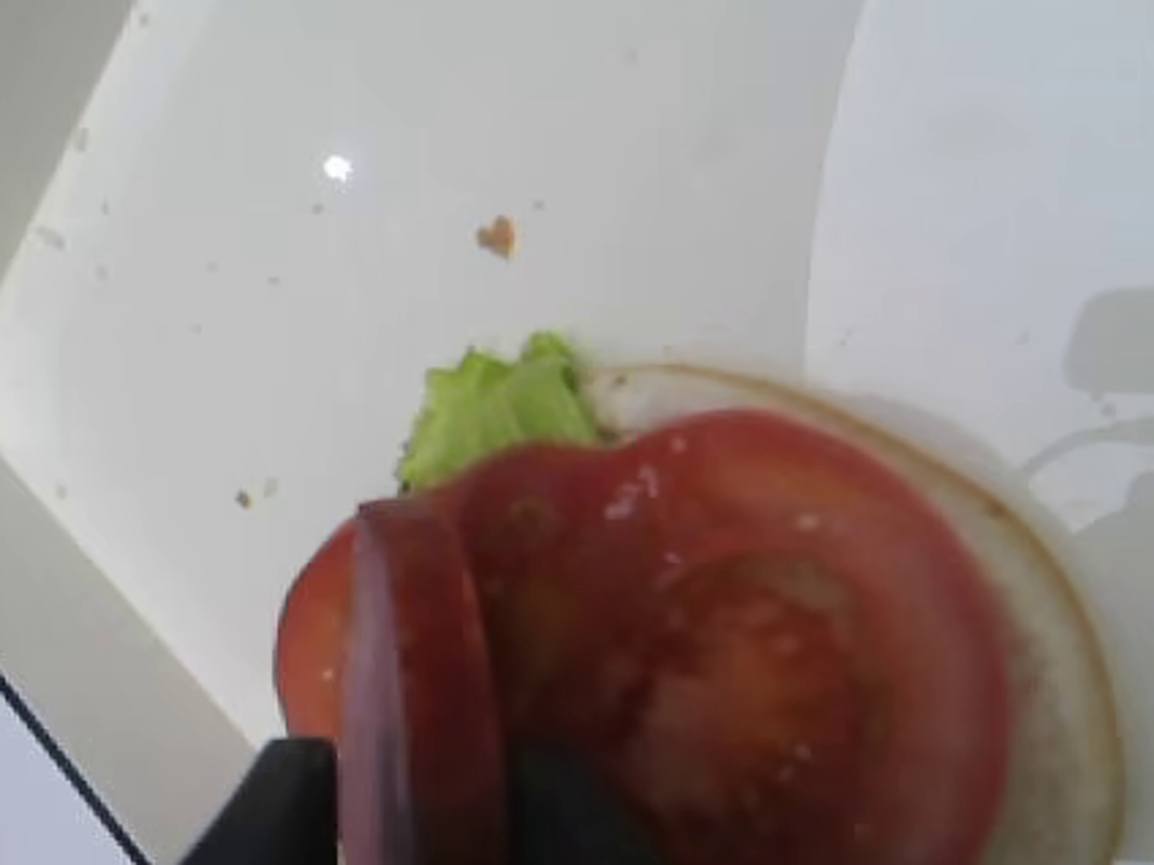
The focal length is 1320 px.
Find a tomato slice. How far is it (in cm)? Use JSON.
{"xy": [730, 607], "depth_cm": 14.0}
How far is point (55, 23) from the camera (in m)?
0.21
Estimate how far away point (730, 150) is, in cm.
16.1
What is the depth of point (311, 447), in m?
0.20
